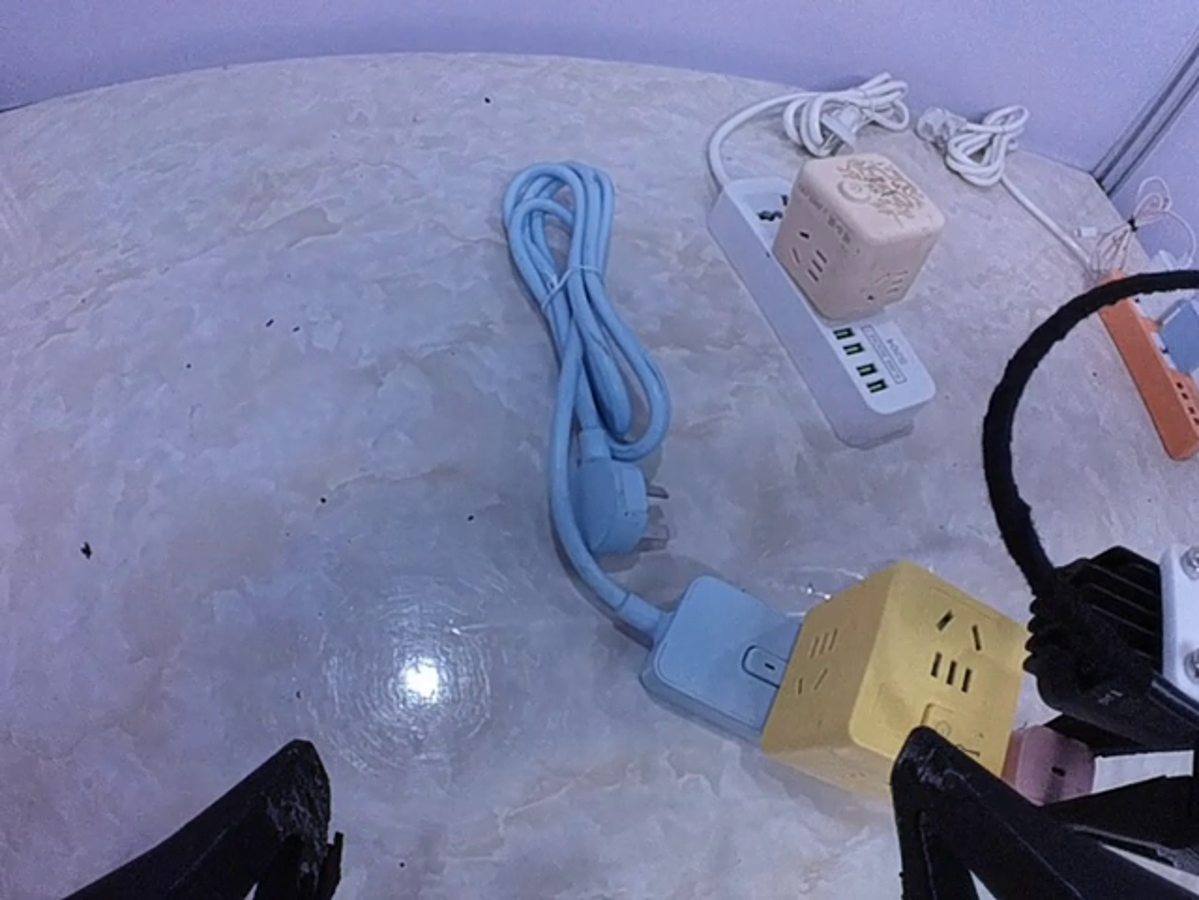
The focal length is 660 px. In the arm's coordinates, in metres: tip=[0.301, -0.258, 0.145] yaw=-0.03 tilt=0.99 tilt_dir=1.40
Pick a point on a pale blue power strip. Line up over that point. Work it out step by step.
Pale blue power strip: pixel (722, 645)
Going straight down, the gripper lands at: (526, 786)
Offset right in the picture ≈ 0.064 m
Offset up in the picture ≈ 0.047 m
Picture right, in the arm's axes = (cos(yaw), sin(yaw)) = (cos(-0.03), sin(-0.03)) = (1.000, -0.030)
Picture up, in the arm's axes = (-sin(yaw), cos(yaw)) = (0.030, 1.000)
Move = offset right × picture right + offset up × picture up = 0.064 × (1.000, -0.030) + 0.047 × (0.030, 1.000) = (0.065, 0.045) m
New position = tip + move = (0.301, -0.258) + (0.065, 0.045) = (0.366, -0.213) m
Distance to move = √(0.065² + 0.045²) = 0.079 m
Lined up before the move (within 0.02 m)? 0.079 ≥ 0.02, so no
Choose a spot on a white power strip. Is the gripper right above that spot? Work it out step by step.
White power strip: pixel (868, 379)
Going straight down, the gripper lands at: (526, 786)
Offset right in the picture ≈ 0.149 m
Offset up in the picture ≈ 0.169 m
Picture right, in the arm's axes = (cos(yaw), sin(yaw)) = (cos(-0.03), sin(-0.03)) = (1.000, -0.030)
Picture up, in the arm's axes = (-sin(yaw), cos(yaw)) = (0.030, 1.000)
Move = offset right × picture right + offset up × picture up = 0.149 × (1.000, -0.030) + 0.169 × (0.030, 1.000) = (0.154, 0.165) m
New position = tip + move = (0.301, -0.258) + (0.154, 0.165) = (0.455, -0.093) m
Distance to move = √(0.154² + 0.165²) = 0.226 m
Lined up (within 0.02 m)? 0.226 ≥ 0.02, so no
